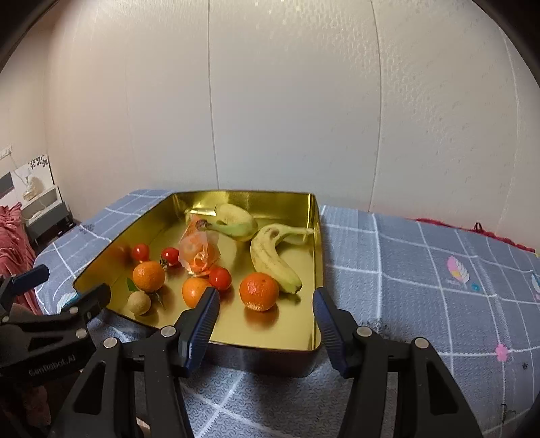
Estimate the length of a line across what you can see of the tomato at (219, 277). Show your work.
Actual size ≈ 3.0 cm
Opposite edges: (210, 268), (228, 287)
Size in pixels = √((228 − 210)² + (287 − 268)²) = 26 px
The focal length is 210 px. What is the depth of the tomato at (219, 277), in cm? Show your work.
Depth = focal length × actual size ÷ size in pixels = 210 × 3.0 ÷ 26 = 24.2 cm
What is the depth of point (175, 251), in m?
0.268
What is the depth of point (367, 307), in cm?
19.9
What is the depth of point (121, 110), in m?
0.528
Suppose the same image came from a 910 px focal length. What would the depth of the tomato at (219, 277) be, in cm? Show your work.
Depth = focal length × actual size ÷ size in pixels = 910 × 3.0 ÷ 26 = 105.0 cm
